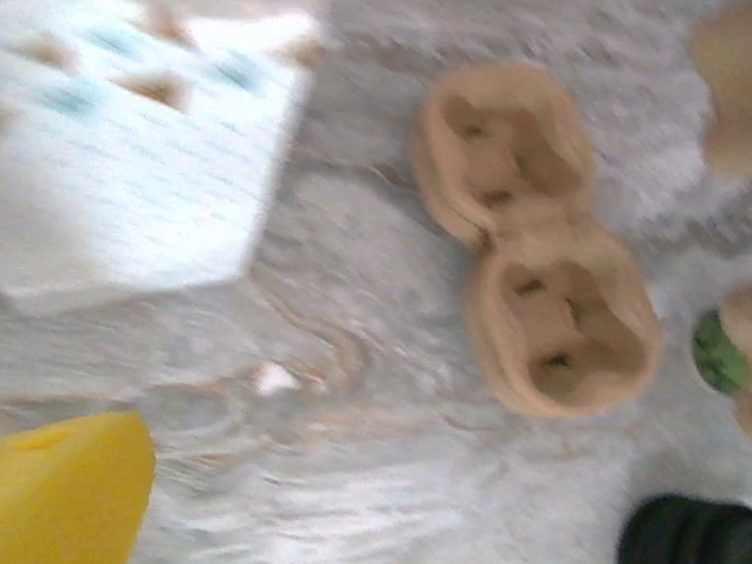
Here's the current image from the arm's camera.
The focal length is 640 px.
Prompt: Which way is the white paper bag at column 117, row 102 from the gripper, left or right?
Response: Left.

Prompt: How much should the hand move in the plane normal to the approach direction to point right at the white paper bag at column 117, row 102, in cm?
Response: Left: 9.3 cm / up: 2.5 cm.

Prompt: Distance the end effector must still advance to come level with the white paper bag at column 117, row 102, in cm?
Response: About 9.4 cm.

